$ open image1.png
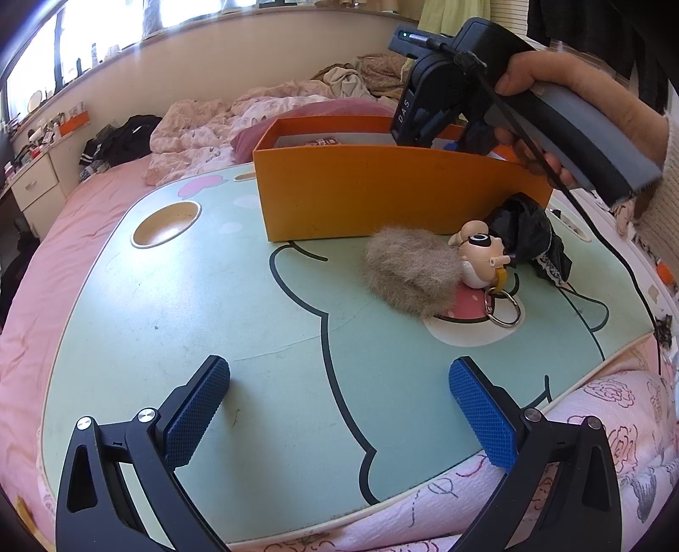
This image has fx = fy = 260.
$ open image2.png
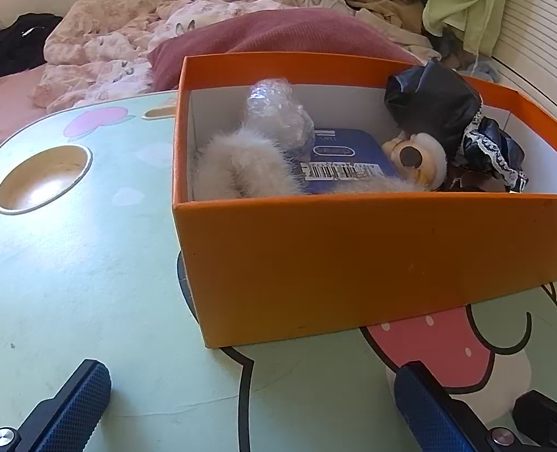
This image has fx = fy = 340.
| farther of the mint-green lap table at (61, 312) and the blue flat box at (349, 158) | The blue flat box. |
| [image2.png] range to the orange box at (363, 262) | 0.102 m. |
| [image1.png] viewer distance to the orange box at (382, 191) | 0.172 m. |
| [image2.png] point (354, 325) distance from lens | 0.134 m. |
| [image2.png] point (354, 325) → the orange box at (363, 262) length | 0.044 m. |
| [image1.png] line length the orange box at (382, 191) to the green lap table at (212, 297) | 0.137 m. |
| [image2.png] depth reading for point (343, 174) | 0.168 m. |
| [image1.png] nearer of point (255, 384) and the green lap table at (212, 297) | Point (255, 384). |
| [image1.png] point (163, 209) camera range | 0.244 m. |
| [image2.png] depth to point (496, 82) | 0.881 m. |
